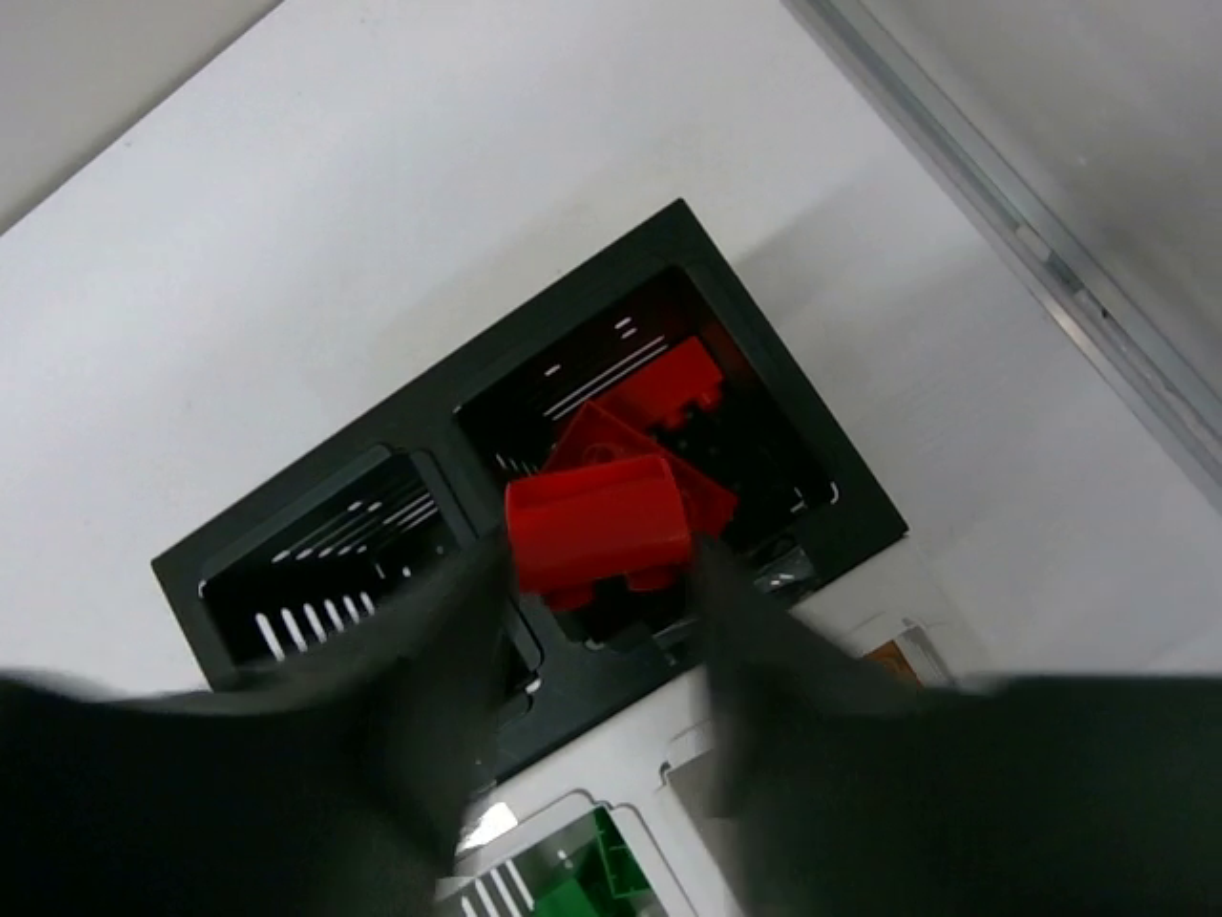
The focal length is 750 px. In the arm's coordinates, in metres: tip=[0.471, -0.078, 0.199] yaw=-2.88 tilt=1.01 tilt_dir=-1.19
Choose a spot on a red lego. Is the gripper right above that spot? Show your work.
Red lego: pixel (598, 520)
Spot straight below the gripper: (598, 549)
Gap right in the image ≈ 0.003 m
Gap up in the image ≈ 0.004 m
Image right, in the arm's axes = (cos(yaw), sin(yaw)) = (cos(-2.88), sin(-2.88)) = (-0.966, -0.259)
Image up, in the arm's axes = (-sin(yaw), cos(yaw)) = (0.259, -0.966)
Move = gap right × image right + gap up × image up = 0.003 × (-0.966, -0.259) + 0.004 × (0.259, -0.966) = (-0.002, -0.005) m
Goal = tip + move = (0.471, -0.078) + (-0.002, -0.005) = (0.469, -0.083) m
Length of the move = √((-0.002)² + (-0.005)²) = 0.005 m
Lined up (within 0.02 m)? 0.005 < 0.02, so yes
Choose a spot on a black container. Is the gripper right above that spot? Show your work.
Black container: pixel (764, 352)
Spot straight below the gripper: (598, 549)
Gap right in the image ≈ 0.032 m
Gap up in the image ≈ 0.051 m
Image right, in the arm's axes = (cos(yaw), sin(yaw)) = (cos(-2.88), sin(-2.88)) = (-0.966, -0.259)
Image up, in the arm's axes = (-sin(yaw), cos(yaw)) = (0.259, -0.966)
Move = gap right × image right + gap up × image up = 0.032 × (-0.966, -0.259) + 0.051 × (0.259, -0.966) = (-0.018, -0.058) m
Goal = tip + move = (0.471, -0.078) + (-0.018, -0.058) = (0.453, -0.136) m
Length of the move = √((-0.018)² + (-0.058)²) = 0.061 m
Lined up (within 0.02 m)? 0.061 ≥ 0.02, so no
